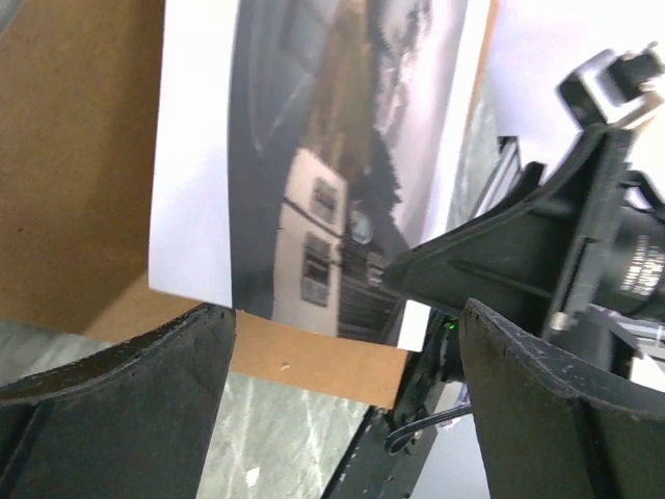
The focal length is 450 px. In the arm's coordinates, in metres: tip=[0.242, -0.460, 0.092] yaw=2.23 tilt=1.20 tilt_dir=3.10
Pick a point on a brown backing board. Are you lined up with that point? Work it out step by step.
Brown backing board: pixel (40, 156)
Spot straight below the gripper: (198, 283)
Offset right in the image ≈ -0.058 m
Offset up in the image ≈ 0.046 m
Image right, in the arm's axes = (cos(yaw), sin(yaw)) = (cos(2.23), sin(2.23)) = (-0.612, 0.790)
Image up, in the arm's axes = (-sin(yaw), cos(yaw)) = (-0.790, -0.612)
Move = offset right × image right + offset up × image up = -0.058 × (-0.612, 0.790) + 0.046 × (-0.790, -0.612) = (-0.001, -0.074) m
Target = tip + move = (0.242, -0.460) + (-0.001, -0.074) = (0.241, -0.534) m
Distance to move = √((-0.001)² + (-0.074)²) = 0.074 m
Lined up (within 0.02 m)? 0.074 ≥ 0.02, so no
